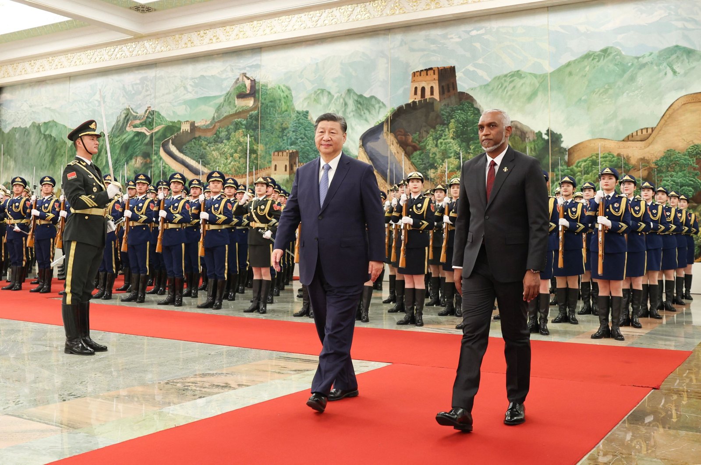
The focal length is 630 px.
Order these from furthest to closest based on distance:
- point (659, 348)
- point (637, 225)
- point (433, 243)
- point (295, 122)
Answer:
point (295, 122) > point (433, 243) > point (637, 225) > point (659, 348)

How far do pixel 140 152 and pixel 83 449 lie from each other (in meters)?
17.0

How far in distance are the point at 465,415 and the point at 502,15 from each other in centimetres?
1239

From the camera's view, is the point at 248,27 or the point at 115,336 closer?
the point at 115,336

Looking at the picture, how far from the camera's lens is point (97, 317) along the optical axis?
778cm

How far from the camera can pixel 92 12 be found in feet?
52.1

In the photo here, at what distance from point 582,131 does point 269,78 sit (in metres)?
8.13

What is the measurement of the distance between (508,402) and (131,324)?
4.89 m

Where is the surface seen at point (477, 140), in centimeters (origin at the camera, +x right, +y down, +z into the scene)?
(283, -205, 1397)

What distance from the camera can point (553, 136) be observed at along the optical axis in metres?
13.2

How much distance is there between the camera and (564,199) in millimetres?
7770

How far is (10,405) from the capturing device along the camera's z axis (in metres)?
3.72

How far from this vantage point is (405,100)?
583 inches

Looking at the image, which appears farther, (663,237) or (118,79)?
(118,79)

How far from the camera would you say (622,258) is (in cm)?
668

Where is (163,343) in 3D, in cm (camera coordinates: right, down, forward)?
(-180, 106, 601)

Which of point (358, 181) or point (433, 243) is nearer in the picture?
point (358, 181)

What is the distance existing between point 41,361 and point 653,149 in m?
11.6

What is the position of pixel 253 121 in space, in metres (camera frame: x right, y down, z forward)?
(-2.61, -3.01, 16.92)

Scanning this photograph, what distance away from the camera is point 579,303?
410 inches

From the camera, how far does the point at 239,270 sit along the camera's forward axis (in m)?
11.4

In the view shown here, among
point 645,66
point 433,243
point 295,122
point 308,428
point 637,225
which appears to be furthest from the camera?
point 295,122

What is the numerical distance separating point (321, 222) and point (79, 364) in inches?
100
